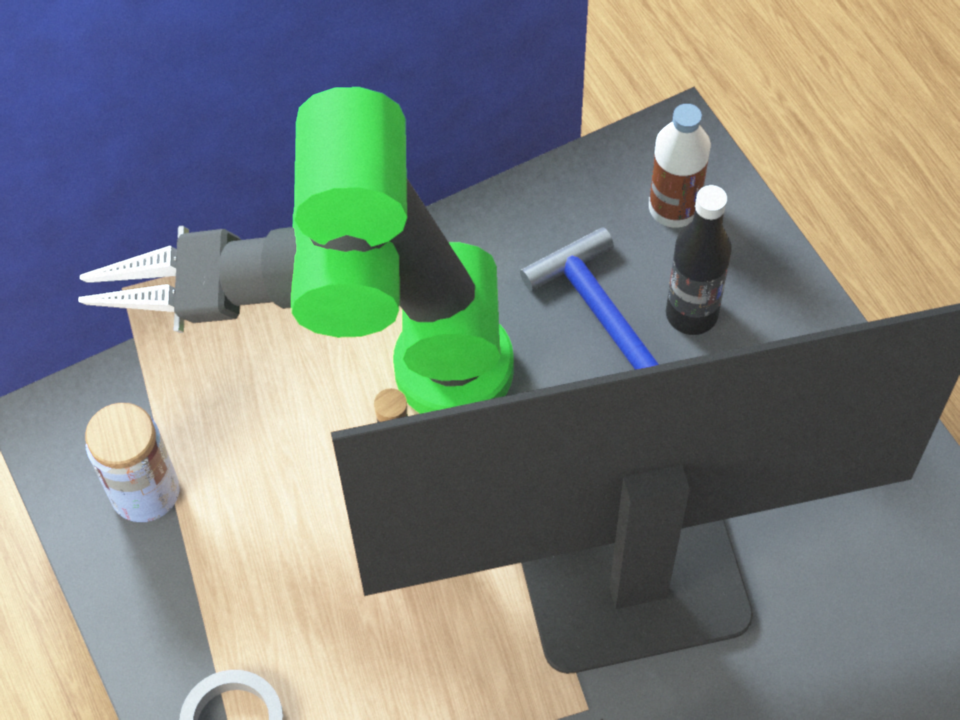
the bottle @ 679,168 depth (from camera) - 1.96 m.
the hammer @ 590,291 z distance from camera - 2.00 m.
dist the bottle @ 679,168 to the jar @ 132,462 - 0.68 m.
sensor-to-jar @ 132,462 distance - 1.77 m.
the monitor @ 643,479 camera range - 1.60 m.
